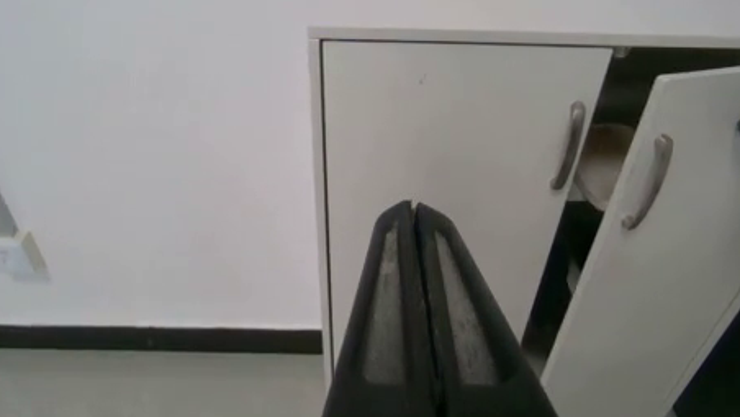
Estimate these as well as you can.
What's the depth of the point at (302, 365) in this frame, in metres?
Roughly 1.003 metres from the viewpoint.
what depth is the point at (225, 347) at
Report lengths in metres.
Close to 1.007 metres.
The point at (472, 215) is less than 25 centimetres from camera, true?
nope
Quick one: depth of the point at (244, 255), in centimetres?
About 88.7 centimetres from the camera.
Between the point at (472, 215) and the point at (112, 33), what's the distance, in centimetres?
roughly 50.2 centimetres
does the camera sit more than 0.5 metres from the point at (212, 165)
yep
